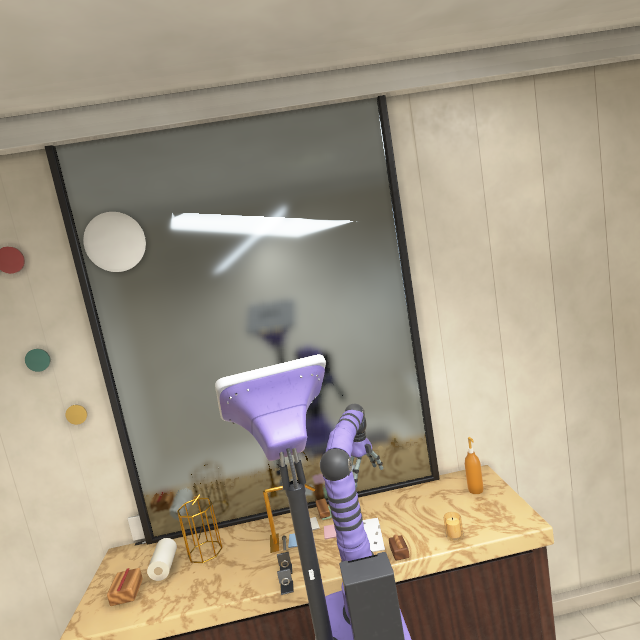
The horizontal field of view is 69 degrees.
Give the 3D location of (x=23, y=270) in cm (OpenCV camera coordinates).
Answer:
(-129.4, -21.6, 202.9)

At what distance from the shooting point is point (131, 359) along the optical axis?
2.111 meters

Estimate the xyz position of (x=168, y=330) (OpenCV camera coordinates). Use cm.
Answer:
(-68.8, 4.8, 211.1)

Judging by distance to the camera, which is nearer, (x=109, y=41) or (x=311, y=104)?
(x=109, y=41)

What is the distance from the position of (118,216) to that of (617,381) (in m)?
2.574

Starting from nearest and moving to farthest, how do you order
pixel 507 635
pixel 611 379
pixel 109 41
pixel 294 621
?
pixel 109 41 → pixel 294 621 → pixel 507 635 → pixel 611 379

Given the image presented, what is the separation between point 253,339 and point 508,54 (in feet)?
5.581

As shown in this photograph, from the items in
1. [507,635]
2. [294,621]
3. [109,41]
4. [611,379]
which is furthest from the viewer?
[611,379]

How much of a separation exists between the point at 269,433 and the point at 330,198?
1213mm

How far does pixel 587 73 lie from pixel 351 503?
7.221ft

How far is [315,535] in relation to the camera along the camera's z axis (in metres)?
2.071

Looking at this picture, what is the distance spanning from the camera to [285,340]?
85.66 inches

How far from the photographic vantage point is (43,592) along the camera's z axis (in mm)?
2244

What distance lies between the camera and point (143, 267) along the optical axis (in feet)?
6.758

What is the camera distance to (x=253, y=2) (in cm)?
134.3

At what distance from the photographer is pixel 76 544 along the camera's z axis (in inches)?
87.74

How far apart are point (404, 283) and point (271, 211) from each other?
0.701 metres

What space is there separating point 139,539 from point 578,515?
2.286 m

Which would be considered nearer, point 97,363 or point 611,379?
point 97,363

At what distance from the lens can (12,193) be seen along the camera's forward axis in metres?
1.981

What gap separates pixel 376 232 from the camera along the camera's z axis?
215.1cm

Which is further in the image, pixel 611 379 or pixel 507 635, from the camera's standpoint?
pixel 611 379

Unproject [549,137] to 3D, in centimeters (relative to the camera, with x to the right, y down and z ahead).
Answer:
(108.6, -86.3, 219.9)
